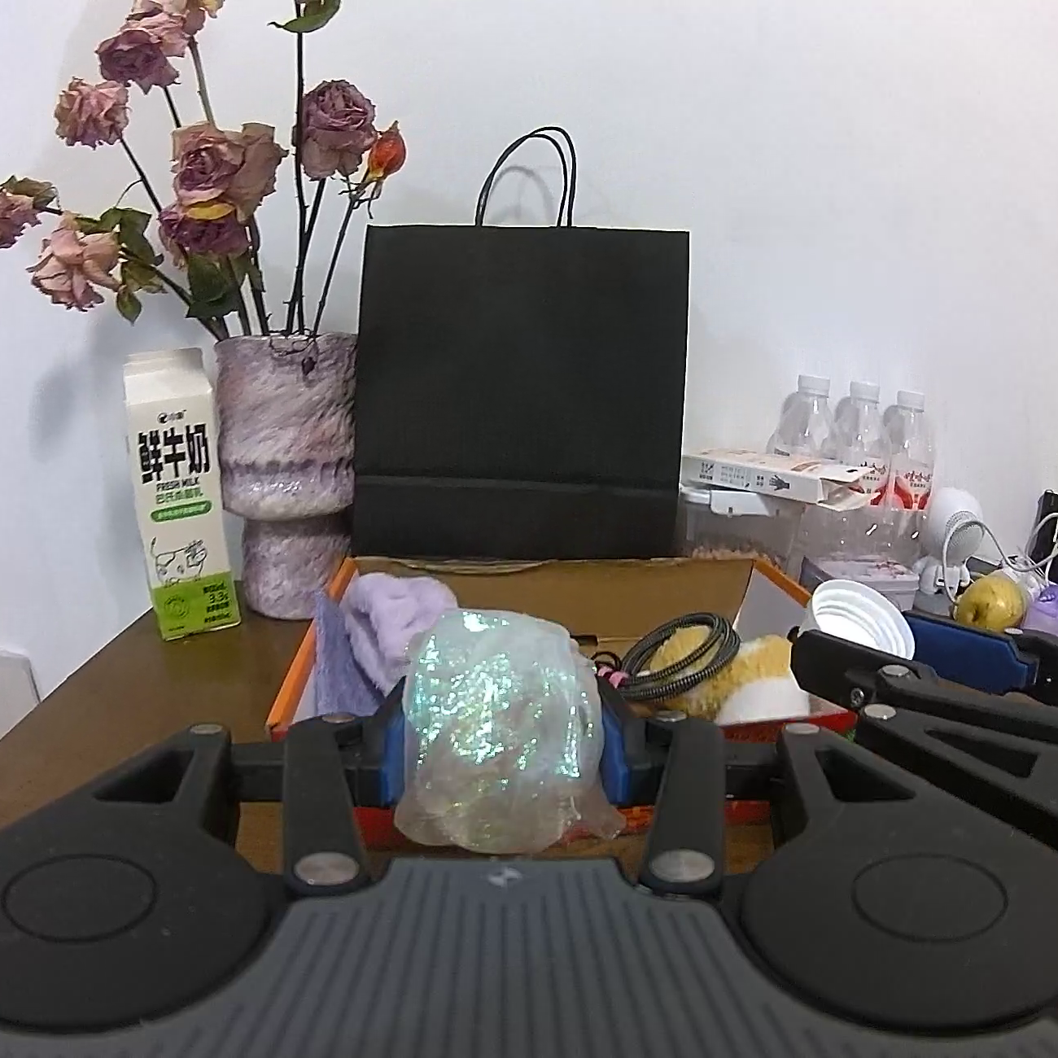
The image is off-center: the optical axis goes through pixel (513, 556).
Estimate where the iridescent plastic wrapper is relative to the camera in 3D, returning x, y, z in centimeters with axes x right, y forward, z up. (-0.1, 12.0, -3.2)
